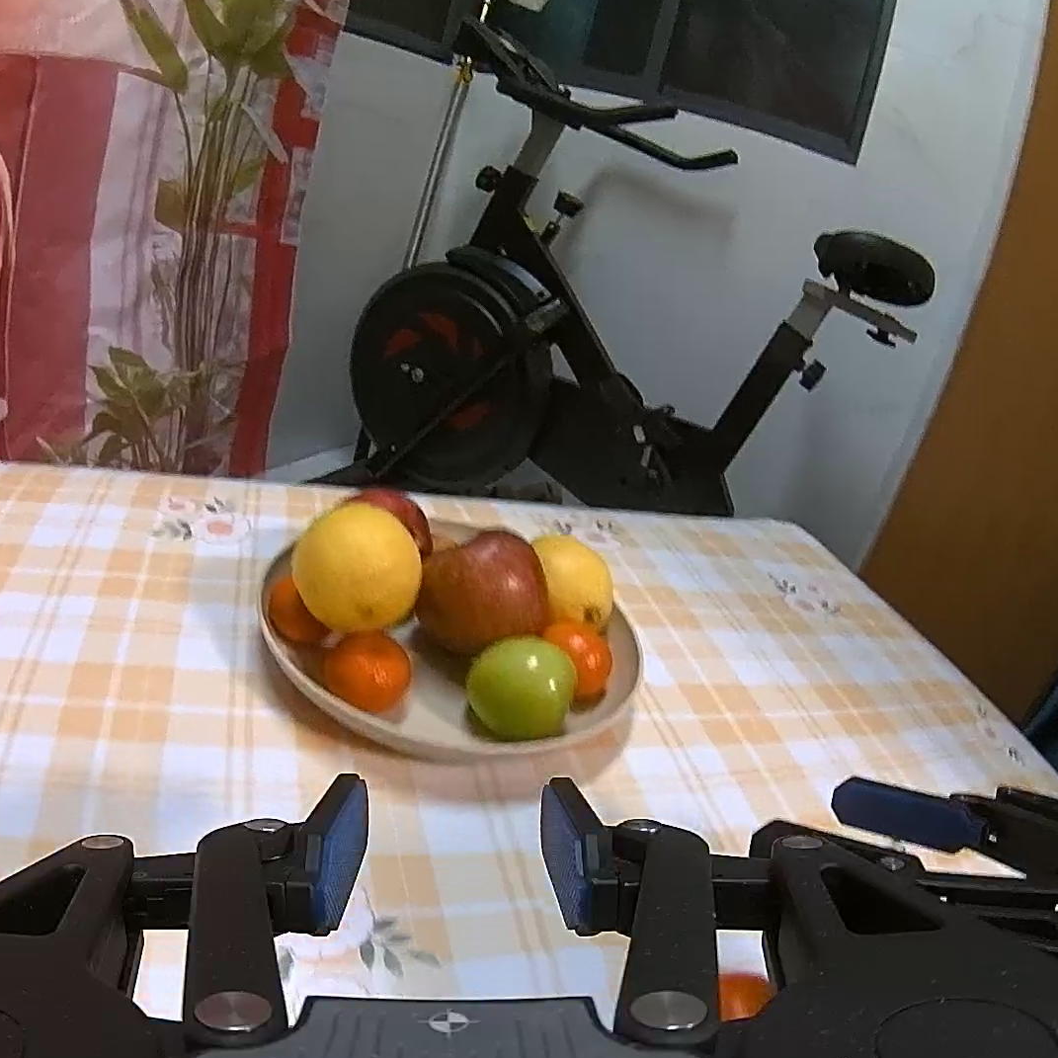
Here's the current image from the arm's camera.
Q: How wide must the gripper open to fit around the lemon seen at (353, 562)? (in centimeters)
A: 5.5
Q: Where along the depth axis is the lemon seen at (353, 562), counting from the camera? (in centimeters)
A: 30.6
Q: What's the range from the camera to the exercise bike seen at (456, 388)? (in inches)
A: 55.7
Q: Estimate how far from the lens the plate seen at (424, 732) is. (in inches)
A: 13.0
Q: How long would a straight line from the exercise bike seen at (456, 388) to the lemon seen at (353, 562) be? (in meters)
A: 1.190
